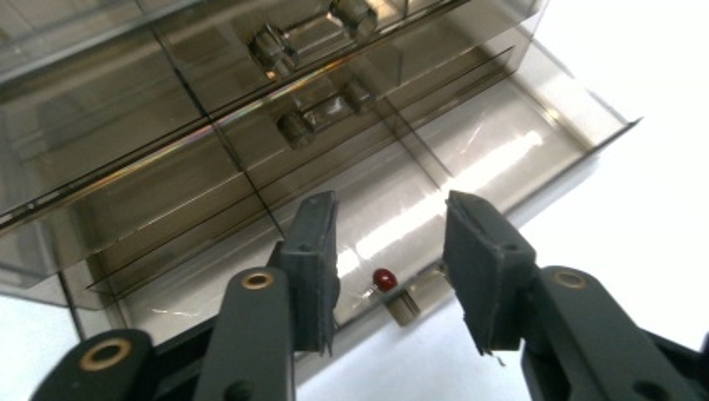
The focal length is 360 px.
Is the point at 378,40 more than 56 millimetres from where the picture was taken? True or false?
True
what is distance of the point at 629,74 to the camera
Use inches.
7.8 inches
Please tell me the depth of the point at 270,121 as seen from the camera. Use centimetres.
12.1 centimetres
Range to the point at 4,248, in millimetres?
100 millimetres
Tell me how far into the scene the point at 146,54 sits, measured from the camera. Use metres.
0.082 metres
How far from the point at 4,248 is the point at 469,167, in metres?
0.173 metres
